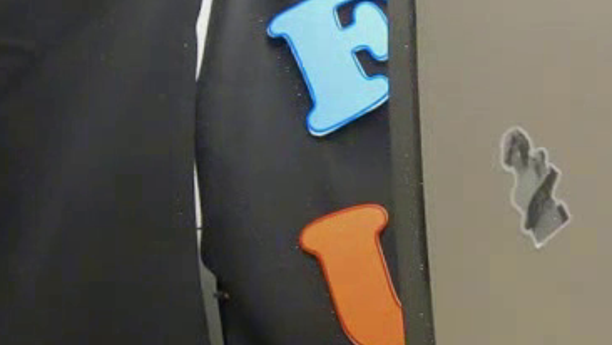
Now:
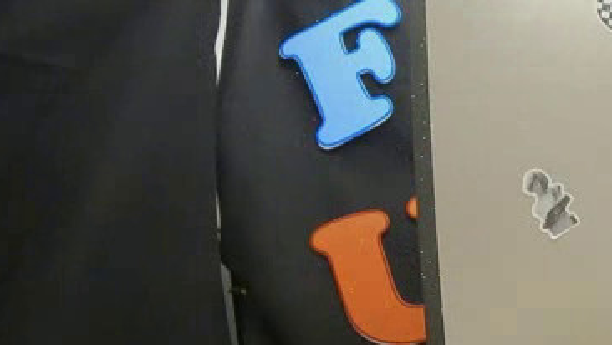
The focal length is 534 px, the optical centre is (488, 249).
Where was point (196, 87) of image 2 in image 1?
[175, 70]
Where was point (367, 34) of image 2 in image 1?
[362, 7]
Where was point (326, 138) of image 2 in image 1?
[318, 123]
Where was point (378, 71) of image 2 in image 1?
[375, 47]
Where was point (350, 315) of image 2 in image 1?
[344, 324]
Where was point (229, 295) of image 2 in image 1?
[213, 300]
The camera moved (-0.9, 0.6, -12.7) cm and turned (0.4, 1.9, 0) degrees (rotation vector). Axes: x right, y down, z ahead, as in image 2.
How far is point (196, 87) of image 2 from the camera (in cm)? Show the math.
Same point in image 1: (175, 70)
Lens distortion: too large to triangulate
Estimated depth ≈ 90.8 cm
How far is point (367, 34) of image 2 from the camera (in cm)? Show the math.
Same point in image 1: (362, 7)
Lens distortion: too large to triangulate
Estimated depth ≈ 100.7 cm
